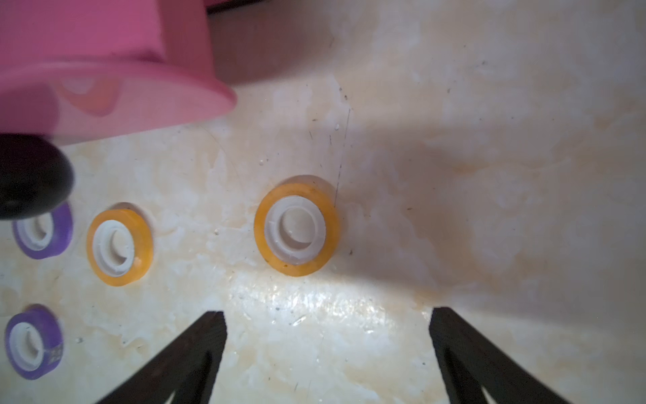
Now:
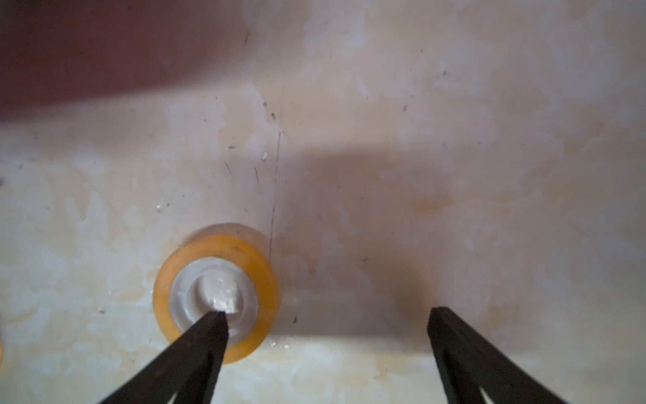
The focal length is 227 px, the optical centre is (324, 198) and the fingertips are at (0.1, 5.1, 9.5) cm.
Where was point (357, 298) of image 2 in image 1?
[401, 240]
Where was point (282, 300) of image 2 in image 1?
[342, 236]
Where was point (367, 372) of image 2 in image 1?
[406, 302]
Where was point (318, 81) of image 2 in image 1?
[380, 72]
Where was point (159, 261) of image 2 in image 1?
[257, 200]
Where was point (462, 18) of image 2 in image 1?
[501, 18]
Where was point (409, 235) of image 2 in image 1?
[448, 191]
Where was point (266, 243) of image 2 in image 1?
[333, 192]
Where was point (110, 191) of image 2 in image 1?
[231, 149]
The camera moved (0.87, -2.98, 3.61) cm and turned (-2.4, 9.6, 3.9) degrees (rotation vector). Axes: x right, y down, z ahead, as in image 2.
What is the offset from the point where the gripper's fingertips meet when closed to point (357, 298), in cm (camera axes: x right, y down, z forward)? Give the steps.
In image 1: (401, 240)
Lens distortion: small
Corrected for the turn = (401, 240) rotated by (2.4, -9.6, -3.9) degrees = (362, 225)
Parallax in y = 225 - 298 = -73 px
Pixels from centre = 225 - 198 = 27 px
Depth = (focal length * move down - pixels from centre * move ahead) / parallax = (227 * (-2.98) - 27 * 3.61) / (-73) = (-676.46 - 97.47) / (-73) = -773.93 / (-73) = 10.6 cm
Right of the camera ~ 1.6 cm
Down from the camera ~ 4.4 cm
Offset = (right, down, depth) - fingertips = (1.6, 4.4, 10.6) - (0.1, 5.1, 9.5) = (1.5, -0.7, 1.1) cm
Between the fingers? maybe
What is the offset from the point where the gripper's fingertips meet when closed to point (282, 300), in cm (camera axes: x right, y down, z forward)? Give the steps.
In image 1: (342, 236)
Lens distortion: small
Corrected for the turn = (342, 236) rotated by (2.4, -9.6, -3.9) degrees = (306, 226)
Parallax in y = 226 - 300 = -74 px
Pixels from centre = 226 - 198 = 28 px
Depth = (focal length * move down - pixels from centre * move ahead) / parallax = (227 * (-2.98) - 28 * 3.61) / (-74) = (-676.46 - 101.08) / (-74) = -777.54 / (-74) = 10.5 cm
Right of the camera ~ -1.9 cm
Down from the camera ~ 4.4 cm
Offset = (right, down, depth) - fingertips = (-1.9, 4.4, 10.5) - (0.1, 5.1, 9.5) = (-2.0, -0.7, 1.0) cm
Between the fingers? maybe
